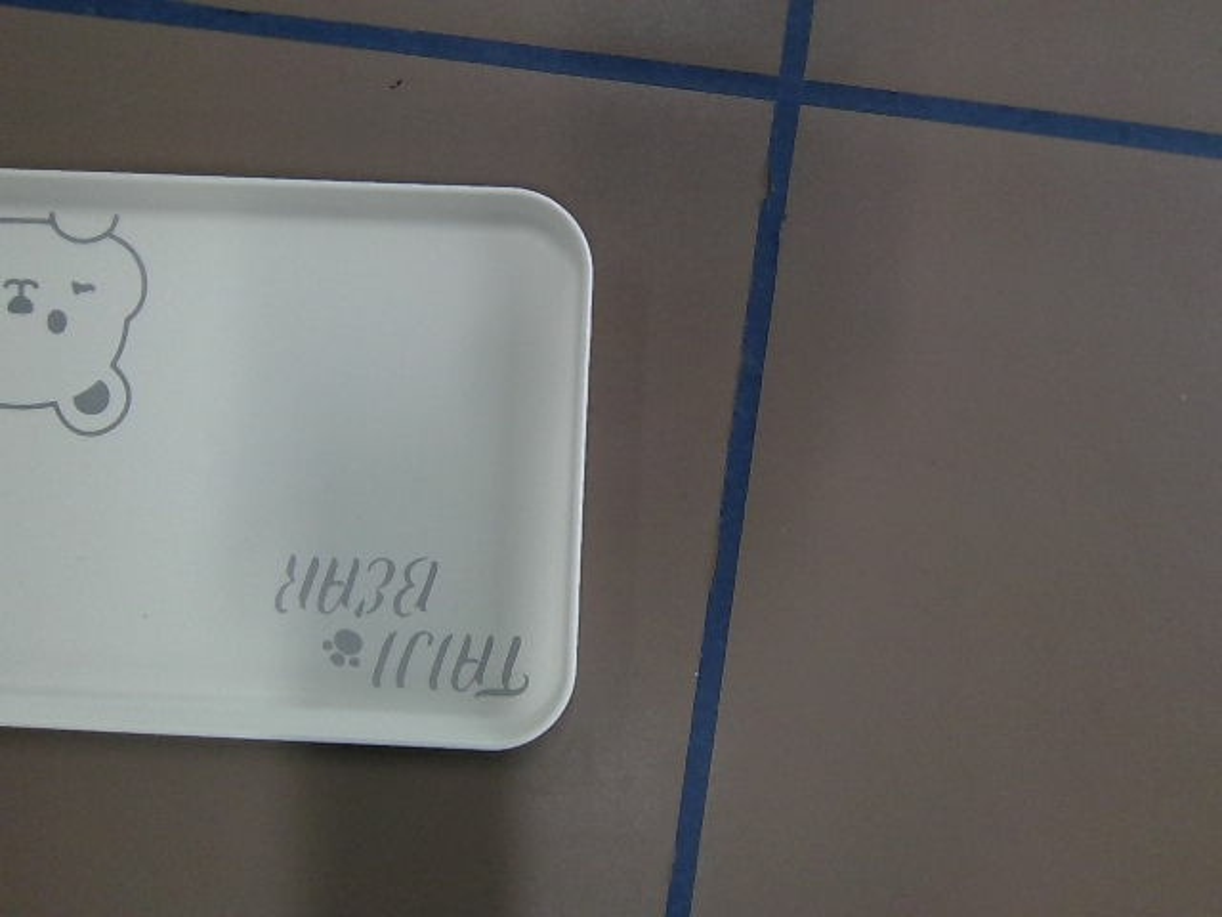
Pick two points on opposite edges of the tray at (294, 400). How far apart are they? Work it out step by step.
Physical size ≈ 22.5 cm
Edge pixels: (276, 738), (297, 183)
Size in pixels = √((297 − 276)² + (738 − 183)²) = 555 px
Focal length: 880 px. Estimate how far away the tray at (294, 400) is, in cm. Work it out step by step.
Distance from the camera = focal length × physical size / size in pixels = 880 × 22.5 / 555 = 35.7 cm
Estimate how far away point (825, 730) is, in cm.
36.3
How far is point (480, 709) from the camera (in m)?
0.361
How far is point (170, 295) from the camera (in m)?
0.360
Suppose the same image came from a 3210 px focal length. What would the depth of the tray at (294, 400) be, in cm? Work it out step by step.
Distance from the camera = focal length × physical size / size in pixels = 3210 × 22.5 / 555 = 130.1 cm
